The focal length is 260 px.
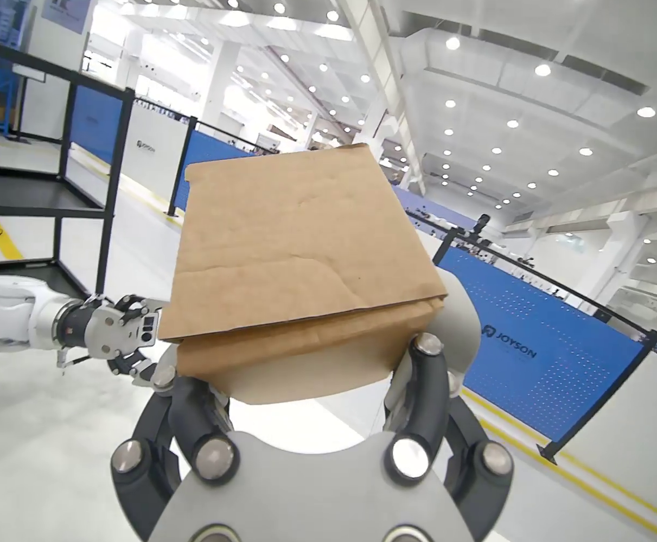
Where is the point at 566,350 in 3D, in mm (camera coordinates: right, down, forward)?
(1621, 548, 1734)

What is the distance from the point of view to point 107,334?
33.5cm

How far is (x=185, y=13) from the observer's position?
4329 millimetres

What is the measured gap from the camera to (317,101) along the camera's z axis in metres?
5.921

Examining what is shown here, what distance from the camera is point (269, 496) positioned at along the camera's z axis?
53mm

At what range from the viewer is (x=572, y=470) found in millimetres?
1811

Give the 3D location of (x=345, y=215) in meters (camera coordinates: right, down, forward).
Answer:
(0.006, -0.021, 0.102)

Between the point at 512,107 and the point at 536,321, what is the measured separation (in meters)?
4.021

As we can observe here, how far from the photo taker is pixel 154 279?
2013mm

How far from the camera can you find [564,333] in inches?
68.24

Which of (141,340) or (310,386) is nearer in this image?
(310,386)

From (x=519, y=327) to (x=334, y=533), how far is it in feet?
7.344

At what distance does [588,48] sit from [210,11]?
577.2cm

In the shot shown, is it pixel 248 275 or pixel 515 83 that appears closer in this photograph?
pixel 248 275

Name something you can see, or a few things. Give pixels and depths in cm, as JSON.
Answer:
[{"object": "carton", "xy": [299, 254], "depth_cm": 9.2}]

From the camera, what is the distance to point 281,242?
95 mm

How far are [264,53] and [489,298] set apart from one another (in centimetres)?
602.0

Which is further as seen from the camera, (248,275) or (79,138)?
(79,138)
